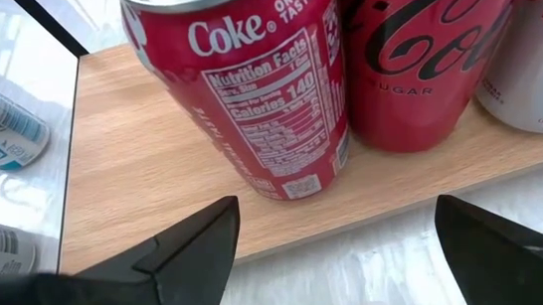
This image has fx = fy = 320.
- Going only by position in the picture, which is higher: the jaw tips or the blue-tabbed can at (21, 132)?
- The blue-tabbed can at (21, 132)
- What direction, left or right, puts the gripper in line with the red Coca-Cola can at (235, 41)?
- Left
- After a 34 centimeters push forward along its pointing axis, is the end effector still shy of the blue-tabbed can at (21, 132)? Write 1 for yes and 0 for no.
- 0
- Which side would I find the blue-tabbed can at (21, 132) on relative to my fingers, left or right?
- Left
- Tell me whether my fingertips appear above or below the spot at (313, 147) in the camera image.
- Below
